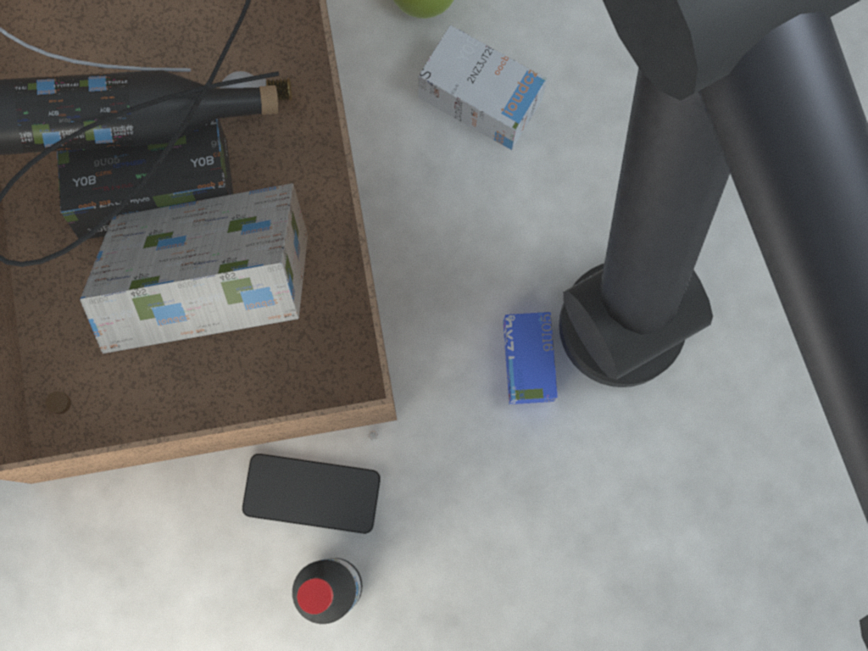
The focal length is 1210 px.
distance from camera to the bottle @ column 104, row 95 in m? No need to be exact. approximately 1.2m
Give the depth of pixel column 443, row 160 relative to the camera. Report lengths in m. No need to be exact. approximately 1.4m
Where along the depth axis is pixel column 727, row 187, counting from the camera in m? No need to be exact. approximately 1.4m
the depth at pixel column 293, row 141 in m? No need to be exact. approximately 1.4m
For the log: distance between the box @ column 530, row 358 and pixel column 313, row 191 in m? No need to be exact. approximately 0.3m
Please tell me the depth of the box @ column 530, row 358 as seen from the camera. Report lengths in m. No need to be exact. approximately 1.3m
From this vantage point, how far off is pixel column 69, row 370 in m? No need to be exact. approximately 1.3m
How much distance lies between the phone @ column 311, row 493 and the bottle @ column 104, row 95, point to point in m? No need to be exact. approximately 0.5m
